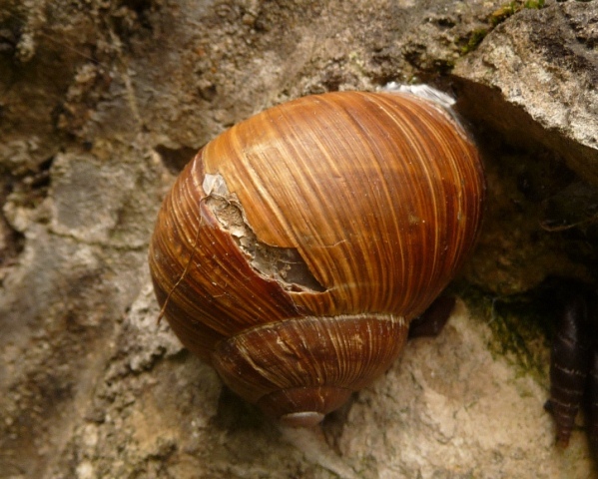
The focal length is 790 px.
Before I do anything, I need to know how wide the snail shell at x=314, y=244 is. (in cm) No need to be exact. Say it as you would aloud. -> Four centimetres.
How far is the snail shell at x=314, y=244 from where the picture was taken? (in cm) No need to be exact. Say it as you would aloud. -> Nine centimetres.
